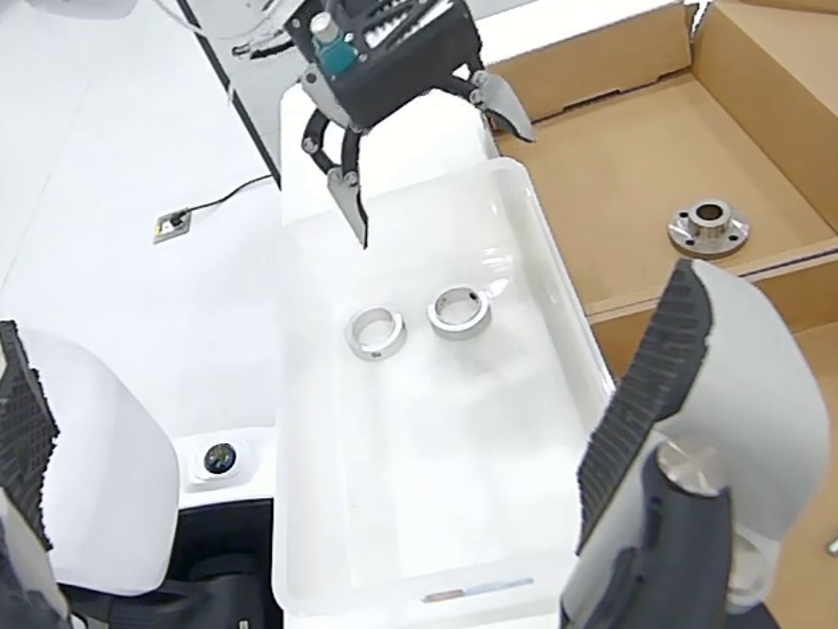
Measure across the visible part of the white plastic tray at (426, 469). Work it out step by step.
Real span ≈ 31.4 cm
Edge pixels: (437, 627), (449, 175)
Span in pixels = sqrt((449 - 437)^2 + (627 - 175)^2) = 452 px
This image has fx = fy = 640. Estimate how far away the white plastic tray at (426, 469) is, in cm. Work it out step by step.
Depth = focal length * real span / span in pixels = 640 * 31.4 / 452 = 44.5 cm
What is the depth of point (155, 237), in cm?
206.5
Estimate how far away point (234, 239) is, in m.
1.907
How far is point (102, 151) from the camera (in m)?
2.581
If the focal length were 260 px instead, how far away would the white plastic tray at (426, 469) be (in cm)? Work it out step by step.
Depth = focal length * real span / span in pixels = 260 * 31.4 / 452 = 18.1 cm
